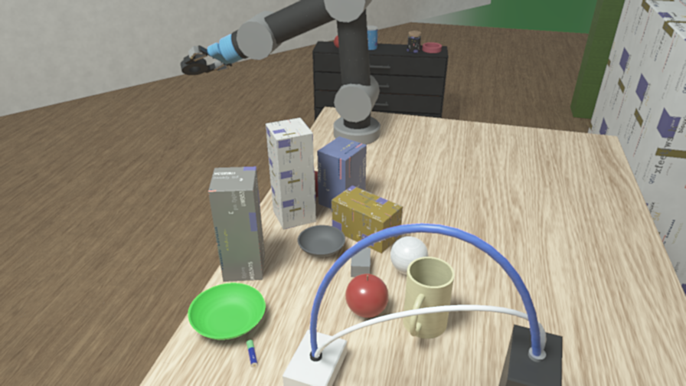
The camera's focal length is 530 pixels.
Give the depth of the mug @ (428, 296) relative to the camera. (Unit: cm) Number only. Answer: 76.5
Tell me: point (682, 1) or the box @ (340, 168), which is nearer the camera? Answer: box @ (340, 168)
What's the camera's distance to point (599, 188)? (Unit: cm) Number only. Answer: 117.9
Could you check which is nearer to the camera, point (357, 139) or the block @ (360, 263)? Answer: block @ (360, 263)
Between point (375, 184) and point (337, 246), which is at greater depth? Answer: point (375, 184)
So how far away from us is point (367, 147) in this picture? (Unit: cm) Number only. Answer: 133.8
